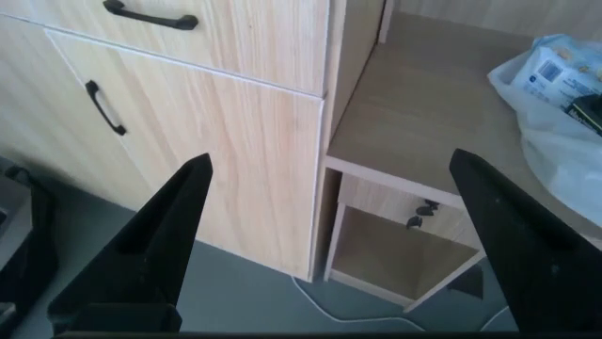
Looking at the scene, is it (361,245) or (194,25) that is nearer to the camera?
(194,25)

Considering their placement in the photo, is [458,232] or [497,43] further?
[497,43]

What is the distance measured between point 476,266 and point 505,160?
772 millimetres

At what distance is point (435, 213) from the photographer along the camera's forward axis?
1.595ft

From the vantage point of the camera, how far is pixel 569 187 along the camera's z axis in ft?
1.345

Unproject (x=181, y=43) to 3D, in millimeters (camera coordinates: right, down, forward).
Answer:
(-152, -163, 380)

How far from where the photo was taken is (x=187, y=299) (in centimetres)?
97.0

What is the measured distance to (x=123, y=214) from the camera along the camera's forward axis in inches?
44.63

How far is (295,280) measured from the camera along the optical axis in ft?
3.347

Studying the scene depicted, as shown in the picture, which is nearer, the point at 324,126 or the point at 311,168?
the point at 324,126

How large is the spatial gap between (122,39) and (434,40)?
562 mm

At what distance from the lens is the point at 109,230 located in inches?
43.20

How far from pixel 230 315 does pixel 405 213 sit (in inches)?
27.18

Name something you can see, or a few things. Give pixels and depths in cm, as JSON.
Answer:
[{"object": "bag", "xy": [555, 112], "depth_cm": 43.1}]

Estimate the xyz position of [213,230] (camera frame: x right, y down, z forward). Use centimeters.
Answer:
(-25.8, 15.1, 87.5)

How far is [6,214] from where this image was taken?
822 millimetres

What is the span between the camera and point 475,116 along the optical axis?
1.686 ft

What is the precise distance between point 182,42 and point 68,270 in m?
1.016
